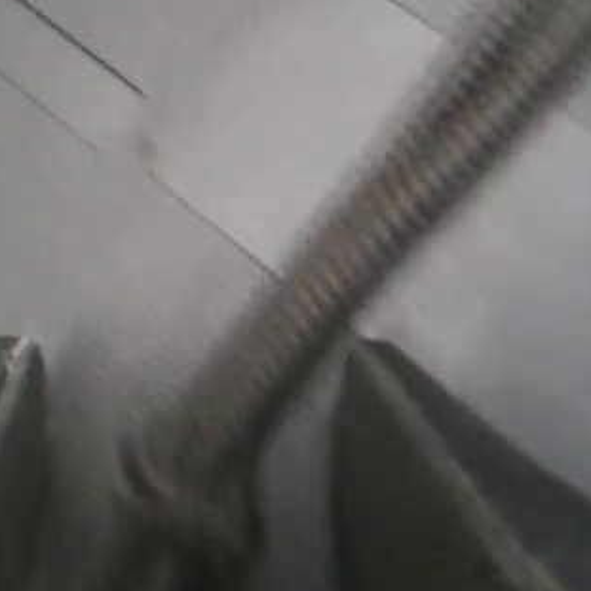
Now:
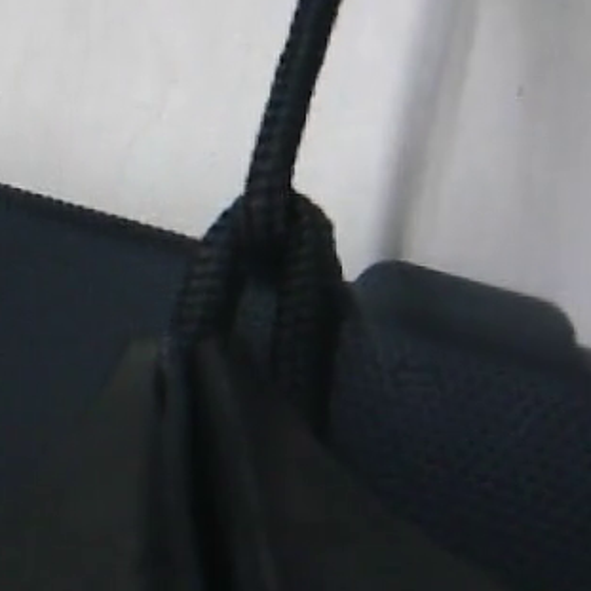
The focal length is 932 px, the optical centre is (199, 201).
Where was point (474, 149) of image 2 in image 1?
out of view
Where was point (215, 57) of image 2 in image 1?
out of view
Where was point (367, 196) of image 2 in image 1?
out of view
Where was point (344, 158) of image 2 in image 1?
out of view
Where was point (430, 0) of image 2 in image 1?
out of view
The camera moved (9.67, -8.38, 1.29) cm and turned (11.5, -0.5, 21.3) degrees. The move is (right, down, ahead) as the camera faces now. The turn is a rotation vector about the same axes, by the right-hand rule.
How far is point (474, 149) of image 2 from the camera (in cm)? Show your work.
Match in image 1: out of view, so can't triangulate
Depth by eye ~ 19.0 cm
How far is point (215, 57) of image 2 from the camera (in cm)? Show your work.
Match in image 1: out of view, so can't triangulate
Depth by eye ~ 22.4 cm
